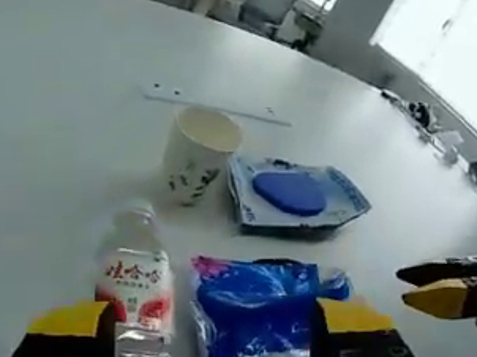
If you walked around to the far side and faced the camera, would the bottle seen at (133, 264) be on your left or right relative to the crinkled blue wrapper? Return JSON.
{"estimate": "right"}
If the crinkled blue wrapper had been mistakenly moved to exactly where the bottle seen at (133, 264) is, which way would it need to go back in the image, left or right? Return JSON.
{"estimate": "right"}
